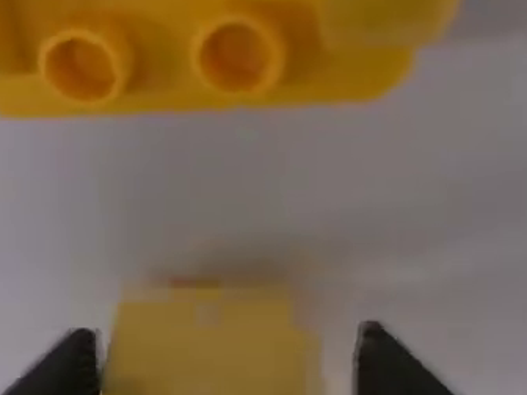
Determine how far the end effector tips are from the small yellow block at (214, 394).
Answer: 0.012 metres.
